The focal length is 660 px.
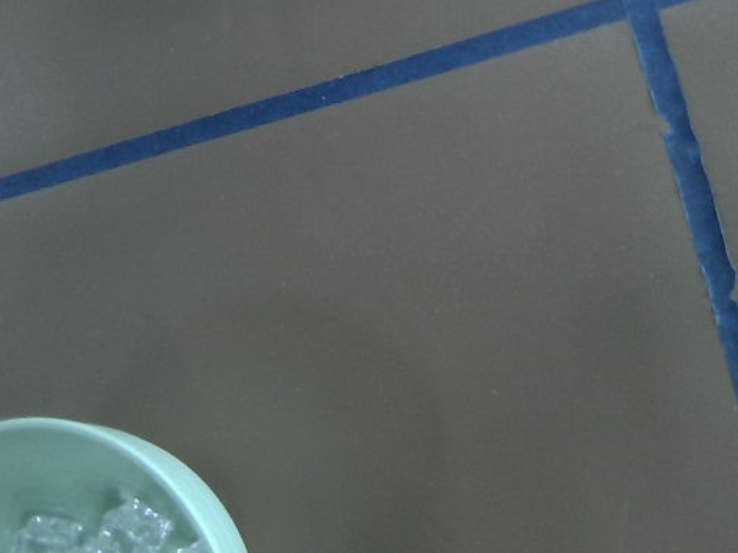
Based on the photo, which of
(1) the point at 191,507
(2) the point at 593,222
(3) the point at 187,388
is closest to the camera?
(1) the point at 191,507

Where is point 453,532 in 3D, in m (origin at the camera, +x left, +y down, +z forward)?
(-0.028, 0.086, 0.225)

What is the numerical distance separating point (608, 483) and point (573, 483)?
0.035 ft

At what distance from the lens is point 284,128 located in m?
0.251

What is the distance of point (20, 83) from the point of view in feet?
0.916

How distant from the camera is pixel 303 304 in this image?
243mm

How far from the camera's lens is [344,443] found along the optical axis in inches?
9.28

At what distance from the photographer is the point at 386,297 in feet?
0.777

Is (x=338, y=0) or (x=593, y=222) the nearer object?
(x=593, y=222)

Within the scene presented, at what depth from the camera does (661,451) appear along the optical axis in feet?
0.701

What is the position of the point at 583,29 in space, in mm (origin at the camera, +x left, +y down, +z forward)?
(-75, -86, 230)

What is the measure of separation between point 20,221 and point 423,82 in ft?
0.576

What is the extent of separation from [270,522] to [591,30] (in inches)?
8.13

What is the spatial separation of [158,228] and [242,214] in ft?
0.118

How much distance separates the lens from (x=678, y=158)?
0.220 metres

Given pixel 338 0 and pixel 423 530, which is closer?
pixel 423 530

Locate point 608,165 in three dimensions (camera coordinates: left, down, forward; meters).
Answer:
(-0.080, -0.037, 0.224)

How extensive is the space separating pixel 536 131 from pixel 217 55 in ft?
0.420

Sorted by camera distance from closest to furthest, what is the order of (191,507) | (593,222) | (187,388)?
(191,507) → (593,222) → (187,388)

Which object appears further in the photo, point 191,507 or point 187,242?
point 187,242

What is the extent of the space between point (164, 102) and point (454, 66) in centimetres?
11.7

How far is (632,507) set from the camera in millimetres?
214

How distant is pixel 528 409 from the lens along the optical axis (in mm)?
223
